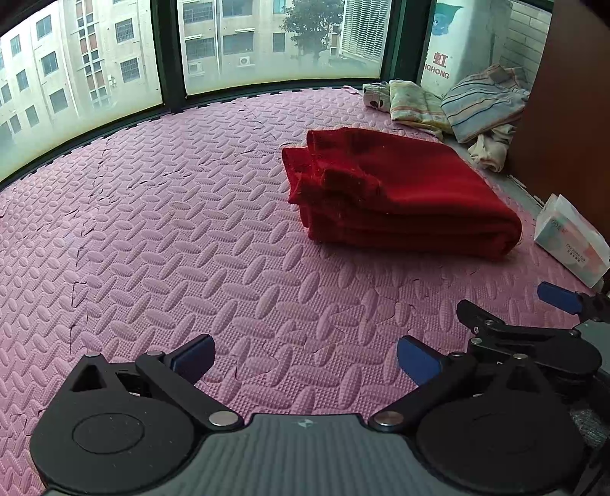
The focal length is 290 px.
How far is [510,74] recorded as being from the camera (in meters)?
0.382

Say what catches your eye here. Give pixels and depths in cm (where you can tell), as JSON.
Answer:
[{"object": "windows", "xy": [267, 42]}, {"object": "pink mat", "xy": [172, 236], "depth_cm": 27.8}]

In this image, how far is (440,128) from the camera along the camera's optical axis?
0.472 metres

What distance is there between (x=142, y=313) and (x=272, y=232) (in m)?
0.149

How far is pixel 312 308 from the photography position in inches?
9.09

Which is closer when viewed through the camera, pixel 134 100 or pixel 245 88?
pixel 134 100

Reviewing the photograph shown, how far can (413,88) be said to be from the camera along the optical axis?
0.503 metres

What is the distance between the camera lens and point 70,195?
330 millimetres

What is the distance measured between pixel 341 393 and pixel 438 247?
171mm

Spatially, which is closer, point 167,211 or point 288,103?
point 167,211

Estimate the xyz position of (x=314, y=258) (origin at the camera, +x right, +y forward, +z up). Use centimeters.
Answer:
(0.7, 26.5, 1.0)

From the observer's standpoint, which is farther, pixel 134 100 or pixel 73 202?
pixel 134 100

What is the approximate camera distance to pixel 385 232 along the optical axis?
25.0cm

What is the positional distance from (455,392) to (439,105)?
2.071 feet

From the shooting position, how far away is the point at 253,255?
0.265 m

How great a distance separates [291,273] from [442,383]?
0.629 feet

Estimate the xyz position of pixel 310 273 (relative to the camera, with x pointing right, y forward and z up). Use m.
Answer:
(0.003, 0.254, -0.004)

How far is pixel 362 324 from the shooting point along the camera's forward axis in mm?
222
